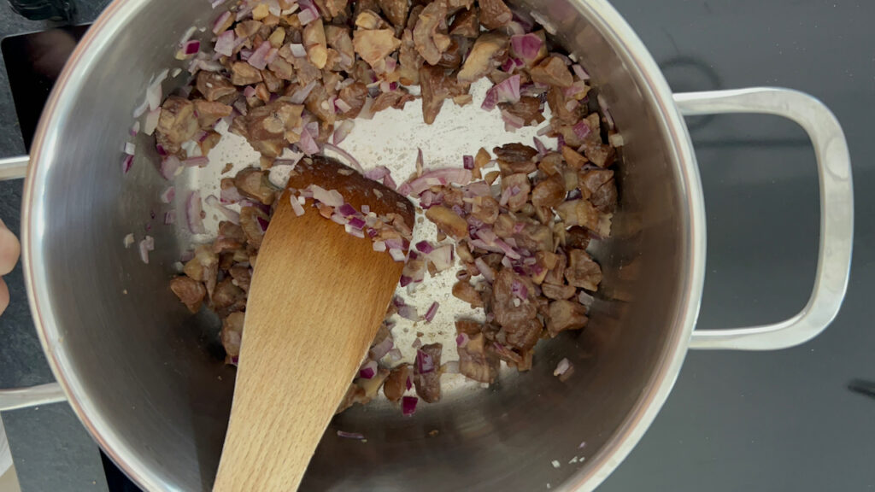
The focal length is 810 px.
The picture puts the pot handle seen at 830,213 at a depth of 0.28 m.
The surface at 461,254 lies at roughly 0.37 m from the camera.
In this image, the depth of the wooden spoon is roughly 0.34 m.
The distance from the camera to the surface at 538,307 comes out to 0.38 m.
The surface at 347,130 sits 0.36 m from the camera.
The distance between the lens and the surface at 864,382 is 0.37 m.
